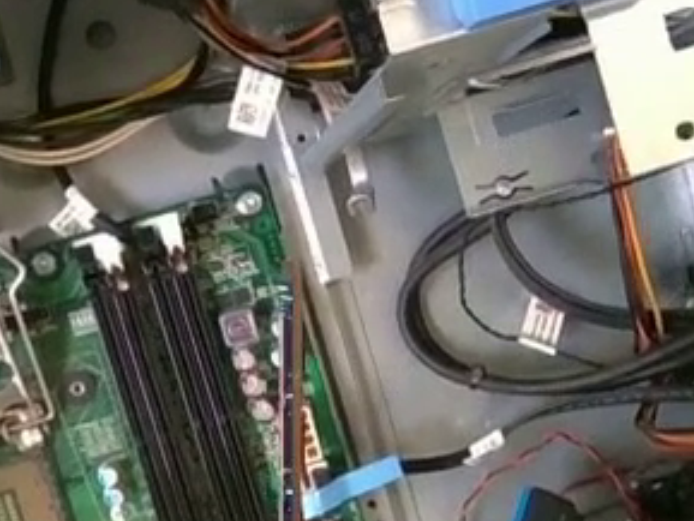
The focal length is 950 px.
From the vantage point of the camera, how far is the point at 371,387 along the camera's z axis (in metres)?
0.338

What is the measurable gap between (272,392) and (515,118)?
0.379ft

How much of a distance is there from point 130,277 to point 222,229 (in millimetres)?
35

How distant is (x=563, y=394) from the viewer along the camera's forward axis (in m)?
0.327

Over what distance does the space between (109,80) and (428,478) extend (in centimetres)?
17.9

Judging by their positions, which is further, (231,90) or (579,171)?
(231,90)

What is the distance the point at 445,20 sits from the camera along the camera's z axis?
18.4 cm

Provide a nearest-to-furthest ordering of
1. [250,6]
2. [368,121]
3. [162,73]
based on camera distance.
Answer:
[368,121]
[250,6]
[162,73]

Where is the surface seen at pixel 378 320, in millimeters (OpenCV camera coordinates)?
(10, 22, 340)

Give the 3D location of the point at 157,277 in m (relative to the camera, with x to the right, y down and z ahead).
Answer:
(-0.062, 0.006, 0.307)

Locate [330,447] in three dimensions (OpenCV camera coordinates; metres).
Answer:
(-0.006, 0.064, 0.322)

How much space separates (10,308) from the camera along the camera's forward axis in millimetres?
293

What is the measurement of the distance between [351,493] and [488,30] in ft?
0.558

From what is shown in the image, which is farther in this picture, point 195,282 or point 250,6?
point 195,282

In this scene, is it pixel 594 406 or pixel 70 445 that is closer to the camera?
pixel 70 445

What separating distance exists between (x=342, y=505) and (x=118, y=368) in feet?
0.293

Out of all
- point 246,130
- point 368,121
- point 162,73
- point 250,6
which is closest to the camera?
point 368,121

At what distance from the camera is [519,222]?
34.3 centimetres

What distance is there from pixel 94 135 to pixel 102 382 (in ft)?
0.273

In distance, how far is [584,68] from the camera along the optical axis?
29.7cm

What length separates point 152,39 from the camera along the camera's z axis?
0.326 m

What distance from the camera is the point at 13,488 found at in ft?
0.989

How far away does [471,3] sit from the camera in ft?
0.579
